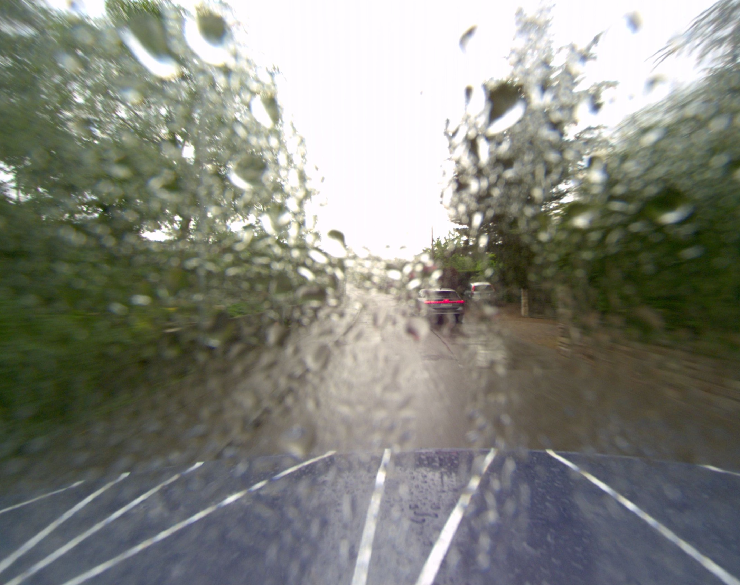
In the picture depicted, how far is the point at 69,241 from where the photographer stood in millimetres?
6137

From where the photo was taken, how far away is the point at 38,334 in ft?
12.3

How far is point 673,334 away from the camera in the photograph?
12.2 ft

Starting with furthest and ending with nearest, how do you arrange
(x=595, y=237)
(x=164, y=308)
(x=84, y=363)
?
(x=164, y=308), (x=595, y=237), (x=84, y=363)

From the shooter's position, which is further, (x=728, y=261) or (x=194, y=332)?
(x=194, y=332)

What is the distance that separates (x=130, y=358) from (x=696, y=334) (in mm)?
6922

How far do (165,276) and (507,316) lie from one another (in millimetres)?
15729

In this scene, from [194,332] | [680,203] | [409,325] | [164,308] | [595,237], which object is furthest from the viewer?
[409,325]

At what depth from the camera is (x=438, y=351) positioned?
27.1 ft

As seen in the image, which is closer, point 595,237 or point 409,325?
point 595,237

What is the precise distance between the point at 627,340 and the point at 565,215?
5.84 metres

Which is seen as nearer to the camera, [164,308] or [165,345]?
[165,345]

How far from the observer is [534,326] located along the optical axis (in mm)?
11955

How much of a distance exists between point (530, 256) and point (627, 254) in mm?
10451

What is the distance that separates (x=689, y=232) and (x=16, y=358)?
23.3 ft

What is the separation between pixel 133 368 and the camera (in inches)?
168

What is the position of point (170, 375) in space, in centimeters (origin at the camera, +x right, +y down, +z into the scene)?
(-298, 124, 495)

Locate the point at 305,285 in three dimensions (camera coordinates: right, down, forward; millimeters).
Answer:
(-3196, -370, 16029)

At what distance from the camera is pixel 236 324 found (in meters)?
7.14

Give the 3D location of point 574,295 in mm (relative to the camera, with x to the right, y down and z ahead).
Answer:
(4020, 65, 5921)

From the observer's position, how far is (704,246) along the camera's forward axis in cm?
317

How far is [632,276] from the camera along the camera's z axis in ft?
14.3

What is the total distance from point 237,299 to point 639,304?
38.2ft
